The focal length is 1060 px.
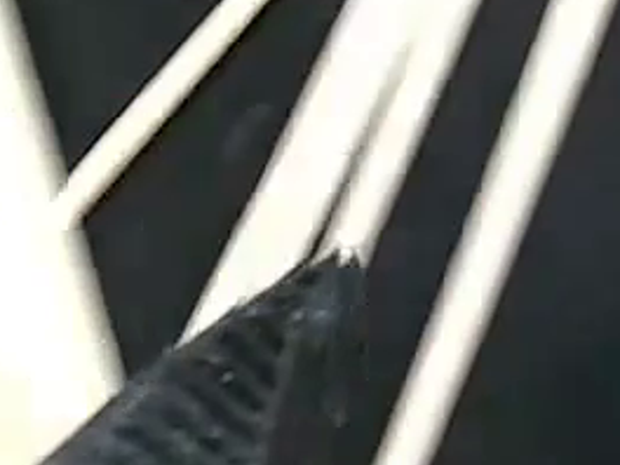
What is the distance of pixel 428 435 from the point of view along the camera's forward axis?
0.620 ft

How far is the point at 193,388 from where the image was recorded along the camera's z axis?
112 mm

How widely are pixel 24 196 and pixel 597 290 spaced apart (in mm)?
103

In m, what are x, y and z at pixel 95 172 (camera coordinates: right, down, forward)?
(-0.038, -0.011, 0.195)

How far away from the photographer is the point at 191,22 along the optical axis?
193 millimetres

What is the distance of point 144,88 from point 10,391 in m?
0.057

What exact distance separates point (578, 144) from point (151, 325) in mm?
82

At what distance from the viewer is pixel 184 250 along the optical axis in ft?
0.633

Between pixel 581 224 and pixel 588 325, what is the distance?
18mm

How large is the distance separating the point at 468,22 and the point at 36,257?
0.087 meters

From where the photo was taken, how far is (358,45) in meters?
0.191

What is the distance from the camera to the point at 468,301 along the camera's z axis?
0.618 ft

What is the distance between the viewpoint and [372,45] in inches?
7.50

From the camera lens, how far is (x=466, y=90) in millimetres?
189

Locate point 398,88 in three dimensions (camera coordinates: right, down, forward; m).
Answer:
(0.016, -0.026, 0.190)

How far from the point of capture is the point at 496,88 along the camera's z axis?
0.188 m

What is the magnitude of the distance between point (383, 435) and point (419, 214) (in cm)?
3.9

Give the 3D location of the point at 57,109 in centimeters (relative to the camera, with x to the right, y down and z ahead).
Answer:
(-4.5, -2.2, 19.6)
